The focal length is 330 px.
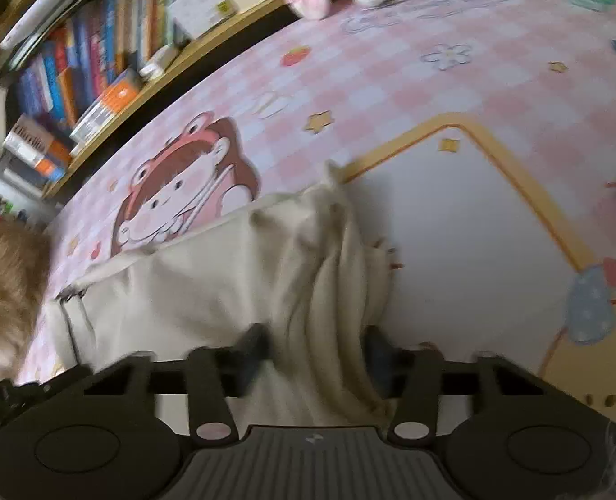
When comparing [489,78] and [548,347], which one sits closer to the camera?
[548,347]

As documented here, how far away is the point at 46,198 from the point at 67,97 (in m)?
0.210

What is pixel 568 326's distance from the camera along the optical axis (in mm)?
121

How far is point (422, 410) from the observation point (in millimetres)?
62

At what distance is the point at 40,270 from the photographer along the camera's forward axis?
430mm

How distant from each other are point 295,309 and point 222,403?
0.078 m

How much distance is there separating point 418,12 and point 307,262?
306 mm

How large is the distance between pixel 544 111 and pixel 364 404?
210 mm

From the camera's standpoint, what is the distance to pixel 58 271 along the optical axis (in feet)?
1.347

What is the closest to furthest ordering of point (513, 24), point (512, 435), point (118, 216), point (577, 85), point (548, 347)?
point (512, 435) → point (548, 347) → point (577, 85) → point (513, 24) → point (118, 216)

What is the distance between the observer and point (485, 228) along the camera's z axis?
162 mm

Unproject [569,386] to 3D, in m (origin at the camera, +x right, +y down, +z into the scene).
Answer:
(0.118, 0.061, 0.109)

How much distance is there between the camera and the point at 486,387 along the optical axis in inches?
2.61

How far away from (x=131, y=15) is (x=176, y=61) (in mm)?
125

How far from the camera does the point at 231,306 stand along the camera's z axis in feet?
0.558

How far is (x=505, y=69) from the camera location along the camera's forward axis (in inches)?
7.78

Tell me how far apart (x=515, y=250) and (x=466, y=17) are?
24.9 cm

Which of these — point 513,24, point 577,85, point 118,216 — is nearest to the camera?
point 577,85

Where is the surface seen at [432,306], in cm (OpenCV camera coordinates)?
(6.2, 2.8, 15.9)

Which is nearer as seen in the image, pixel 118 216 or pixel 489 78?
pixel 489 78

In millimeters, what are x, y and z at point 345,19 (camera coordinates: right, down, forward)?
(44, -271, 328)

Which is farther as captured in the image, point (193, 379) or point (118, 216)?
point (118, 216)

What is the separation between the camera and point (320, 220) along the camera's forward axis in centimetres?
16.3
